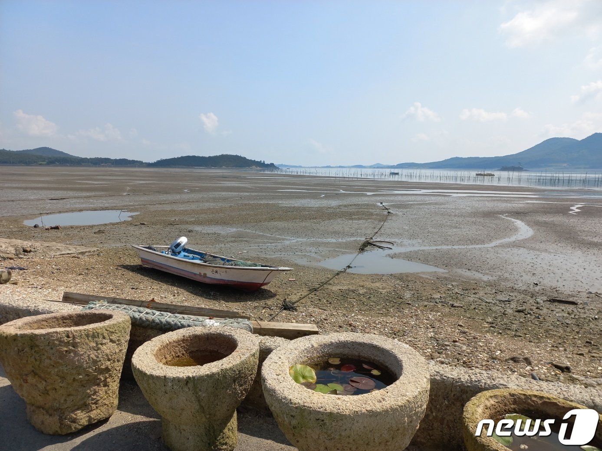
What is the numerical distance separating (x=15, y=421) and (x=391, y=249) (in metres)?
14.0

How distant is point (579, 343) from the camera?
6.98m

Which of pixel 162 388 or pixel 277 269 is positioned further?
pixel 277 269

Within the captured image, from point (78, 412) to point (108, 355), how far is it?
0.60 metres

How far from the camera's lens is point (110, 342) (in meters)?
3.48

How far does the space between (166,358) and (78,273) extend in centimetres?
785

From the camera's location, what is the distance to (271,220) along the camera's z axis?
74.2ft

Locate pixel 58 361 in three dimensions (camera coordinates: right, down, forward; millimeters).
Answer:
(-2094, 1178, 3201)

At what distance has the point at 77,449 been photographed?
3.33 metres

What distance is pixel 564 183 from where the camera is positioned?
7175cm

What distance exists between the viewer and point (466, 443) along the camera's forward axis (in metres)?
2.25

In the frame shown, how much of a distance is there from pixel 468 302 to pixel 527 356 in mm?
3208

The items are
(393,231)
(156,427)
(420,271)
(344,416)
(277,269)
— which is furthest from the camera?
(393,231)

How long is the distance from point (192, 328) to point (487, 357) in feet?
16.4

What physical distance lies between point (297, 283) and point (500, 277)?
21.4 ft

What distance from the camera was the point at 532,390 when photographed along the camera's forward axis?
2.81m

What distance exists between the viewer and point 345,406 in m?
2.30

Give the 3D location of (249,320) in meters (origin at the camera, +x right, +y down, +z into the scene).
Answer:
(-0.69, 1.28, 5.01)

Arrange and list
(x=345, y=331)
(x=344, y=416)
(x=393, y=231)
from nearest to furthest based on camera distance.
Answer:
(x=344, y=416) < (x=345, y=331) < (x=393, y=231)

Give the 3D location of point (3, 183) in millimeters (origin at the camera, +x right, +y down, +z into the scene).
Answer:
(-37579, -5294, 46875)

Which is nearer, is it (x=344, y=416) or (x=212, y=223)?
(x=344, y=416)

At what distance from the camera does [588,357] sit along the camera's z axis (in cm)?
633

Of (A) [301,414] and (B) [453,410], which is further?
(B) [453,410]
